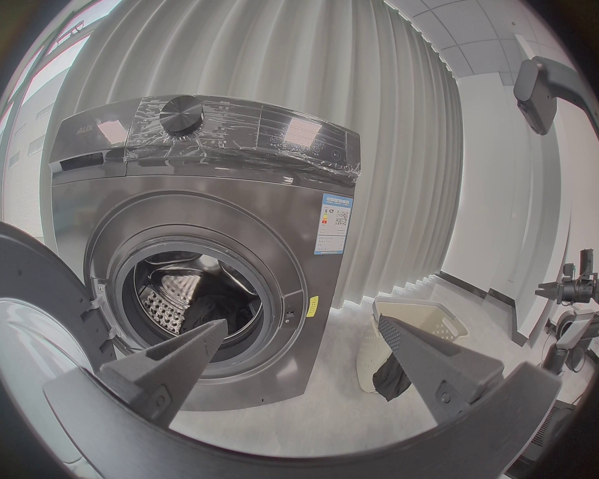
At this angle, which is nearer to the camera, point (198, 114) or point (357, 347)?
point (198, 114)

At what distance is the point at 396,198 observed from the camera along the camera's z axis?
3.200ft

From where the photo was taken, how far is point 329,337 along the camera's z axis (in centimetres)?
79.5

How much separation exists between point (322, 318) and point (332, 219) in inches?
9.02

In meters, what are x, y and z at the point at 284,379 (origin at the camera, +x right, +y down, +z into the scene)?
(-0.042, 0.409, 0.380)

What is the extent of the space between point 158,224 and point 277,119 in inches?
9.22

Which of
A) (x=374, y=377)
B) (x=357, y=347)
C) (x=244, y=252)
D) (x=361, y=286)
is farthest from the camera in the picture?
(x=361, y=286)

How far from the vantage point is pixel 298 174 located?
0.778 feet

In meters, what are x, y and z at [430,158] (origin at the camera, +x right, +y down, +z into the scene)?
(1.092, -0.671, 1.037)

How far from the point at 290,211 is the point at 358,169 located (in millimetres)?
143

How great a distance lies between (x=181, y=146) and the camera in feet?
0.534

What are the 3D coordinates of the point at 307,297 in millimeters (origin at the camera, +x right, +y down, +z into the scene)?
(16, 116, 315)

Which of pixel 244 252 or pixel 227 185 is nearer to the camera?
pixel 227 185

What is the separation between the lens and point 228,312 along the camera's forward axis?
483 mm

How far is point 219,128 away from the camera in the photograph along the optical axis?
0.176 metres

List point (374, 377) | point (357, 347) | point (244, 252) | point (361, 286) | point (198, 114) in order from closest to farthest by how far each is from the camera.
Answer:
point (198, 114) → point (244, 252) → point (374, 377) → point (357, 347) → point (361, 286)

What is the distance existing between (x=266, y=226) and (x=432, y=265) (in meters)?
2.119

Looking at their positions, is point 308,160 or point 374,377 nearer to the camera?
point 308,160

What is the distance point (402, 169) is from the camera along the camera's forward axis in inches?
35.76

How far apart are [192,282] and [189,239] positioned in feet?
1.304

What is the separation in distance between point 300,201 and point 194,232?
0.170 meters

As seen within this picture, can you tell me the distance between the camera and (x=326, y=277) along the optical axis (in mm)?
318

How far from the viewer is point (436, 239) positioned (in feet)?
4.592
